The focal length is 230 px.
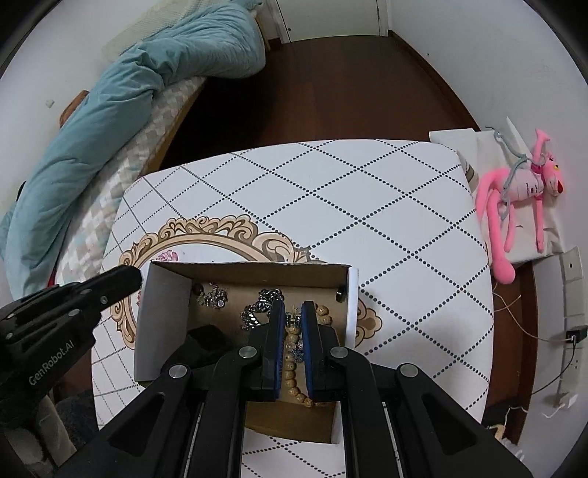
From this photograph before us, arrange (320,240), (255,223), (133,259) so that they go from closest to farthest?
(320,240) → (255,223) → (133,259)

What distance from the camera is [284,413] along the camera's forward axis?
149mm

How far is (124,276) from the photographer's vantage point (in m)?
0.12

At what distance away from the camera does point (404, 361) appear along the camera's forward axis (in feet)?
0.55

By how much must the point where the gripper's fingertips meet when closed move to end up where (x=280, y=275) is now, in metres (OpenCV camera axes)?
(-0.011, -0.016, 0.048)

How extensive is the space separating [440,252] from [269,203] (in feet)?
0.63

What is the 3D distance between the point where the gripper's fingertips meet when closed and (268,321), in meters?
0.09

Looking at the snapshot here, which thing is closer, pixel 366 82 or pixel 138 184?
pixel 138 184

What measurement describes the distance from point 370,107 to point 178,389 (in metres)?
1.15

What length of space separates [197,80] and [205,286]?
0.75 meters

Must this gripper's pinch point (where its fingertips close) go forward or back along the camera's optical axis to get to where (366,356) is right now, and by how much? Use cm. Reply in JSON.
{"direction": "forward", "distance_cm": 4.9}

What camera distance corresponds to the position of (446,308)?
0.17 metres

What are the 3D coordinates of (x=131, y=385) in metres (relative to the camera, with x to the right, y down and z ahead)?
(-0.229, 0.191, 0.216)

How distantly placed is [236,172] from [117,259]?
0.25m

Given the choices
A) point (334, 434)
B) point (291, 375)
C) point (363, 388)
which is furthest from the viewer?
point (291, 375)

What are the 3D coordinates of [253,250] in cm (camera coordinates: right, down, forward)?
(-4.2, 0.1, 23.8)

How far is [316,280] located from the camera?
182 millimetres

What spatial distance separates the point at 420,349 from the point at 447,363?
0.04 meters

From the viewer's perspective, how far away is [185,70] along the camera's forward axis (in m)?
0.47

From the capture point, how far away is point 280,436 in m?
0.11

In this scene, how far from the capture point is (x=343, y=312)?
19.3 centimetres

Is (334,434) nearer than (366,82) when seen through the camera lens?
Yes

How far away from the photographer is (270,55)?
4.243ft

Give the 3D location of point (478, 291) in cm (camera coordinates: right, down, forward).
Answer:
(18.5, 4.1, 16.7)

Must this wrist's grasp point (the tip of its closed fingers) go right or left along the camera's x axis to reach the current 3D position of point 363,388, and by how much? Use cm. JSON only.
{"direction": "right", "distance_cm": 2.0}

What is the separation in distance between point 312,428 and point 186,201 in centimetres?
30.2

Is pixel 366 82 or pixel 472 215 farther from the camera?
pixel 366 82
